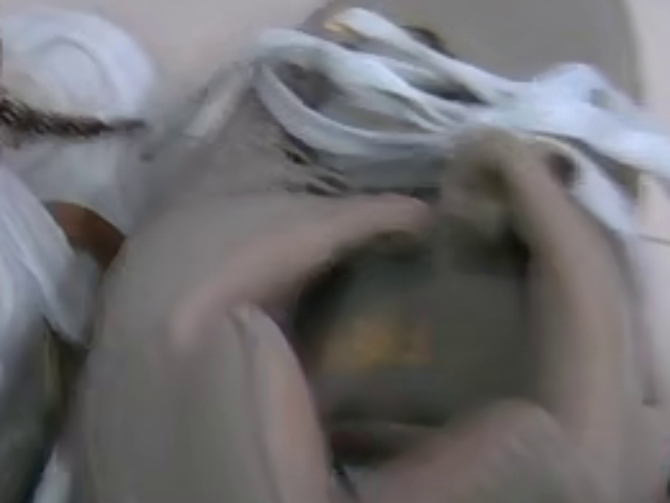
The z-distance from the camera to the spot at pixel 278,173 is 0.154 m.
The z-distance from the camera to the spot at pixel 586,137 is 0.163 m.
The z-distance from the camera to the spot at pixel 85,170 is 0.219 m.
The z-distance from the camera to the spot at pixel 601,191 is 0.139 m.
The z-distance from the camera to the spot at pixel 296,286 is 0.116 m.
